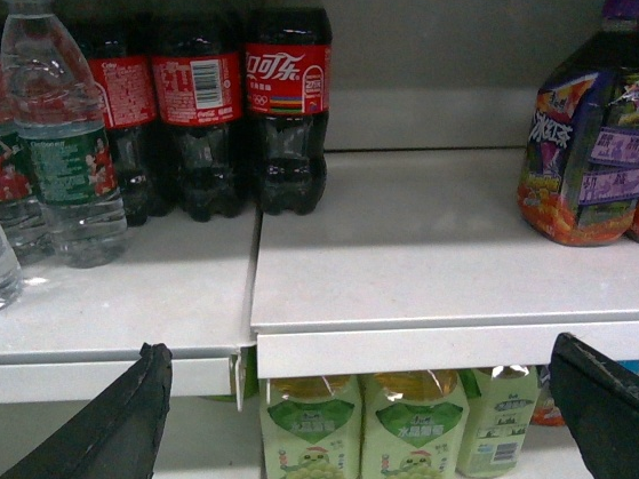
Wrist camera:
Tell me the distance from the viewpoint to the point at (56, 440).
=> 2.7 in
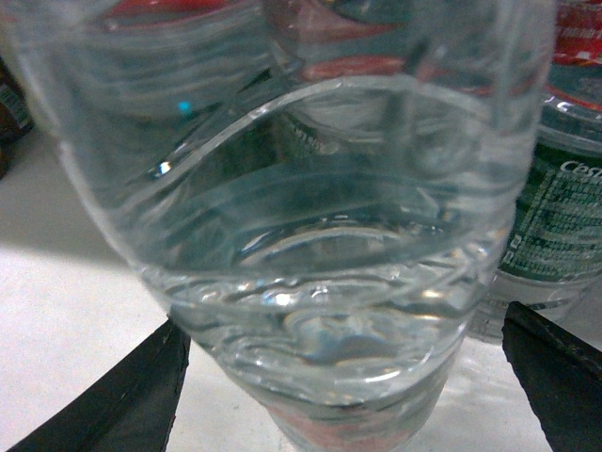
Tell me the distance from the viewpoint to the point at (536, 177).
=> 4.1 in
